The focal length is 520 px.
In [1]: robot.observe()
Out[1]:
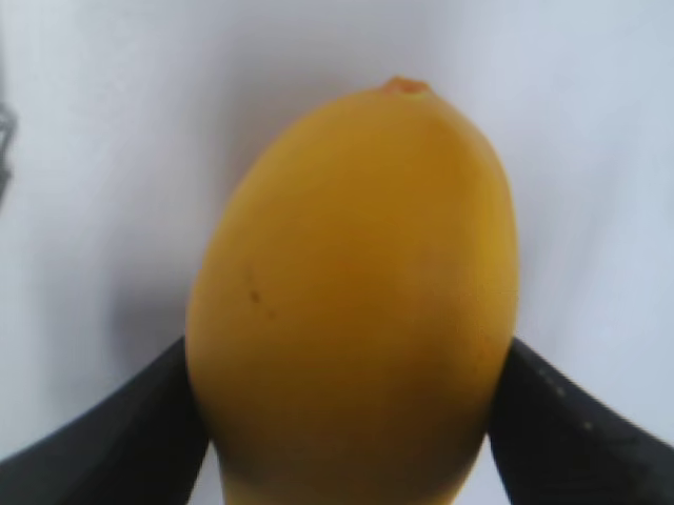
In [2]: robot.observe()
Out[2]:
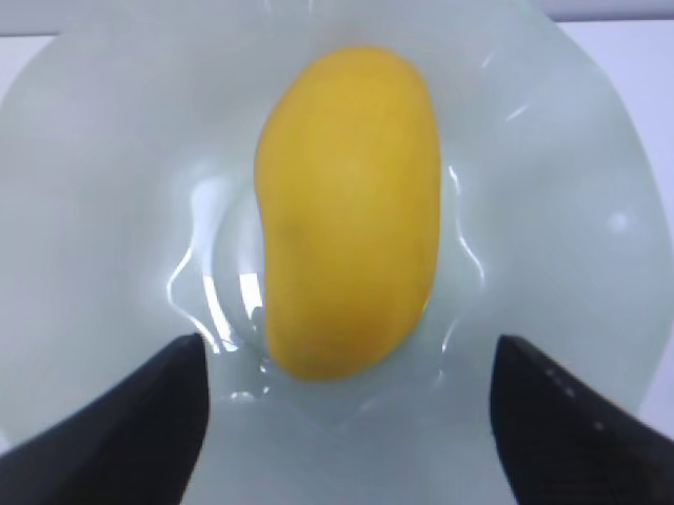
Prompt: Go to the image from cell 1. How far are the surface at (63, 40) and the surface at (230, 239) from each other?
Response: Roughly 5.6 centimetres

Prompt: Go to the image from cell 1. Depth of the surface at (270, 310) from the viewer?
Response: Roughly 8.3 centimetres

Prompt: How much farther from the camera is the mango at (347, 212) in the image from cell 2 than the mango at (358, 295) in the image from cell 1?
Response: 7.2 centimetres

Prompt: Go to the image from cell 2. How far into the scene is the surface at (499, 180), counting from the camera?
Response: Roughly 19.4 centimetres

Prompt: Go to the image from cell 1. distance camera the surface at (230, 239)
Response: Roughly 8.7 centimetres

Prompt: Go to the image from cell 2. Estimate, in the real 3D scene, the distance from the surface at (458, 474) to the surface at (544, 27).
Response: Roughly 18.6 centimetres

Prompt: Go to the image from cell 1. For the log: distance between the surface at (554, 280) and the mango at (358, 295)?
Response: Roughly 9.3 centimetres

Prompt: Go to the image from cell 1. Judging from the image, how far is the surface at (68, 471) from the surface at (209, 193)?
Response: Roughly 6.8 centimetres

